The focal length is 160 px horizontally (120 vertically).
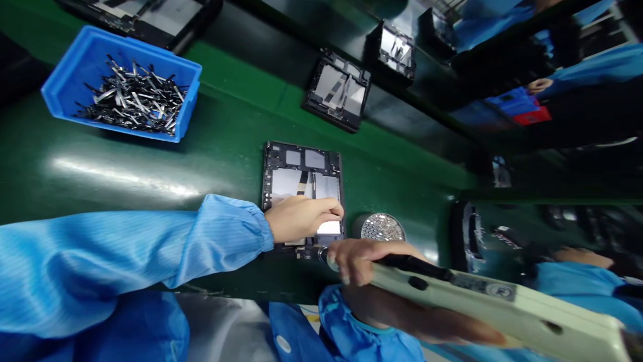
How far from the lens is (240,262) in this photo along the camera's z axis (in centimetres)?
15.1

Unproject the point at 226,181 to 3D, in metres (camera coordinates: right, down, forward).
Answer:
(-0.134, 0.001, 0.211)

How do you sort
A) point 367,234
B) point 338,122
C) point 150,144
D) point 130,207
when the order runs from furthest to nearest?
point 338,122
point 367,234
point 150,144
point 130,207

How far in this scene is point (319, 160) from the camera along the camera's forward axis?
1.063 feet

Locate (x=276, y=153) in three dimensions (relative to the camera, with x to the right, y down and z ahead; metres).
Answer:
(-0.070, -0.062, 0.266)

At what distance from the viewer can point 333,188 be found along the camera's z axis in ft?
1.08

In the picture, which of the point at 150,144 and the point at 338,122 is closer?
the point at 150,144

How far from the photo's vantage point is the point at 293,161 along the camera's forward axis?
0.937 ft

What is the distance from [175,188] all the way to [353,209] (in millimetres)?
328

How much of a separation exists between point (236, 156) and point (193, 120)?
100 millimetres

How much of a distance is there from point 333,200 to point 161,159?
0.24 metres

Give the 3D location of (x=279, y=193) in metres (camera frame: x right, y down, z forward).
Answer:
(-0.062, 0.025, 0.252)

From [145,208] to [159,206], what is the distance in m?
0.02

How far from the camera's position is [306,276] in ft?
0.85

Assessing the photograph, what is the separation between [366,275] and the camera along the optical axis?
16.8 cm

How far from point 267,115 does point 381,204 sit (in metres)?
0.34

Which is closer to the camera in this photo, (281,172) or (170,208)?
(170,208)

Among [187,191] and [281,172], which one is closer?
[187,191]

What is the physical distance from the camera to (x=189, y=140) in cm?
19.1

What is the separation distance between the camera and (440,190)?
1.959 feet

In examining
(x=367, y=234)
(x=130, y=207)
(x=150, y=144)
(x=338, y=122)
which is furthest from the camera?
(x=338, y=122)

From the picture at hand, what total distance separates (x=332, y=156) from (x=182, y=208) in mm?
286

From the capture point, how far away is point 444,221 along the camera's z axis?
576 millimetres
